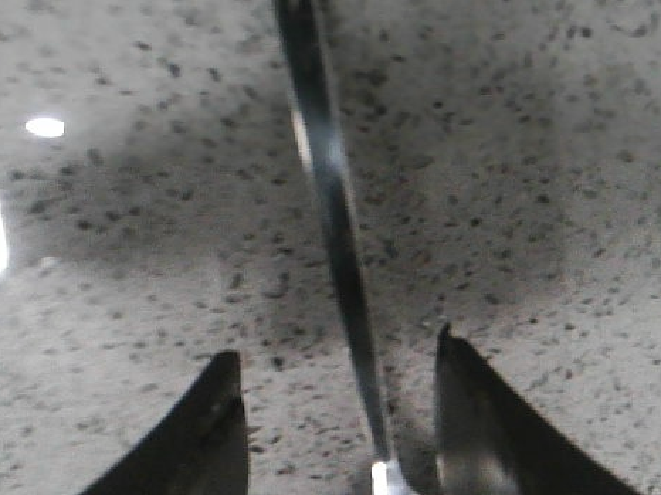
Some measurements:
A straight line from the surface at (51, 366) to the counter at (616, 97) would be 12.3 centimeters long.
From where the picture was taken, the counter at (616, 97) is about 13.7 centimeters away.
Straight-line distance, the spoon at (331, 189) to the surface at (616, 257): 6.3 centimeters.
